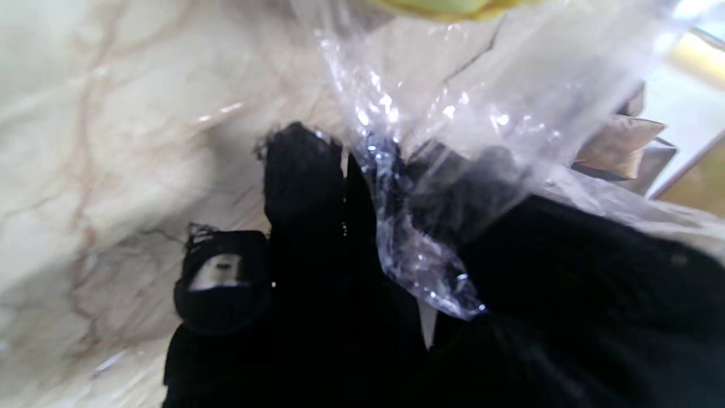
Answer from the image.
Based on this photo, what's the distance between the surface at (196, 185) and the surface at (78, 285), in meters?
0.041 meters.

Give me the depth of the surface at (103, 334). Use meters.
0.106 meters.

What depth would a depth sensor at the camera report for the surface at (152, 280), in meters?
0.104 meters.

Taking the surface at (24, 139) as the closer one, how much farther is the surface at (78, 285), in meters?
0.031 meters.

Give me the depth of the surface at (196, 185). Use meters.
0.088 meters.

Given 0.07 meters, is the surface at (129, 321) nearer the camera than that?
No.

